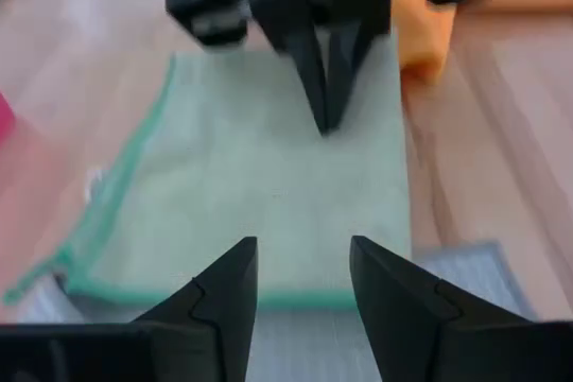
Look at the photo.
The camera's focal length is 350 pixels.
With respect to the gripper, is the pale green towel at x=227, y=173 located on the left or on the right?

left

If the gripper moves 8 centimeters in the direction it points, is it still short of the pale green towel, or not? Yes or no?

yes

